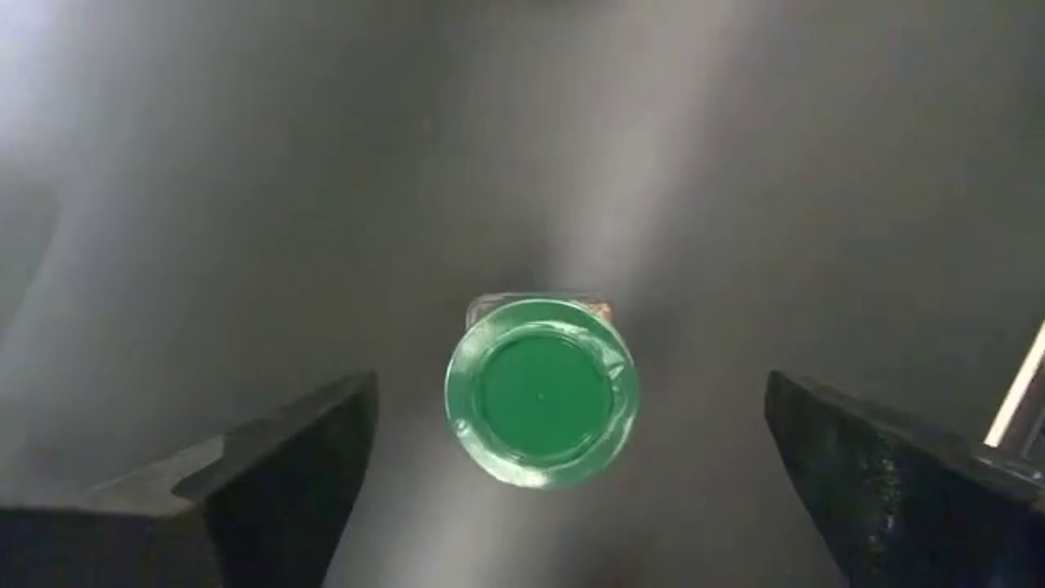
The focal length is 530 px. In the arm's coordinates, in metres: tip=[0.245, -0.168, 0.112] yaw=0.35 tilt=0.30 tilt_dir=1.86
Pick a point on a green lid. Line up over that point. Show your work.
Green lid: at (542, 381)
Going straight down, the gripper lands at: (572, 383)
Gap right in the image: about -0.006 m
Gap up in the image: about 0.000 m
Image right, in the arm's axes = (cos(yaw), sin(yaw)) = (cos(0.35), sin(0.35)) = (0.939, 0.343)
Image up, in the arm's axes = (-sin(yaw), cos(yaw)) = (-0.343, 0.939)
Move = gap right * image right + gap up * image up = -0.006 * (0.939, 0.343) + 0.000 * (-0.343, 0.939) = (-0.006, -0.002) m
Target = tip + move = (0.245, -0.168) + (-0.006, -0.002) = (0.239, -0.170) m
Distance to move = sqrt((-0.006)^2 + (-0.002)^2) = 0.006 m
Lined up to begin with (within 0.02 m)? 0.006 < 0.02, so yes
